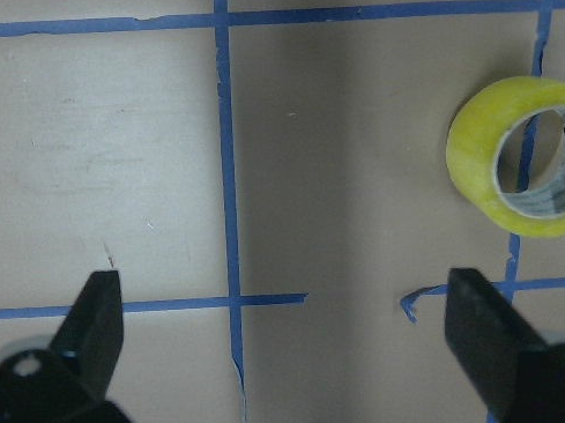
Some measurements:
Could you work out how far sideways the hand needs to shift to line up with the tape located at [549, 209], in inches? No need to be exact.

Right 8 inches

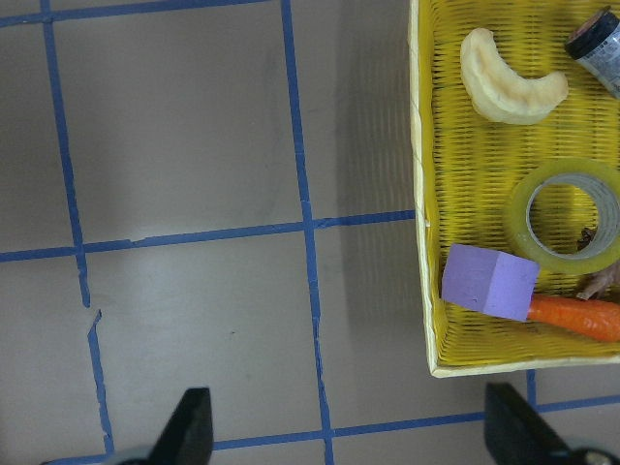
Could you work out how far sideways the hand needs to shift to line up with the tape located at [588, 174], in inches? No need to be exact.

Right 10 inches

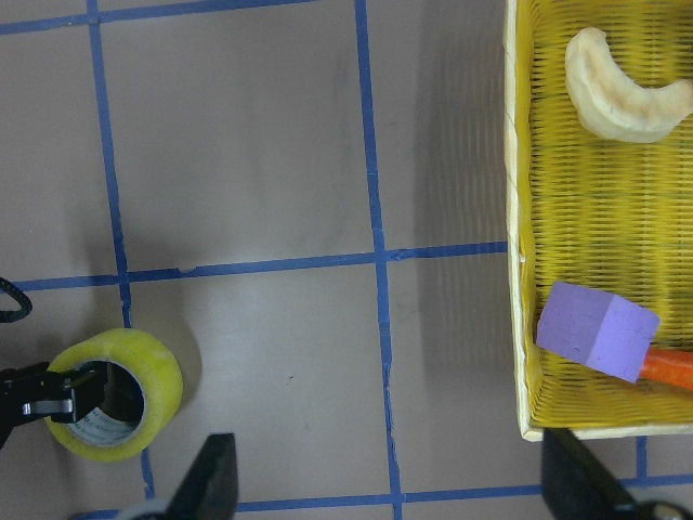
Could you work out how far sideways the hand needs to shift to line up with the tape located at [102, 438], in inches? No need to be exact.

Left 9 inches

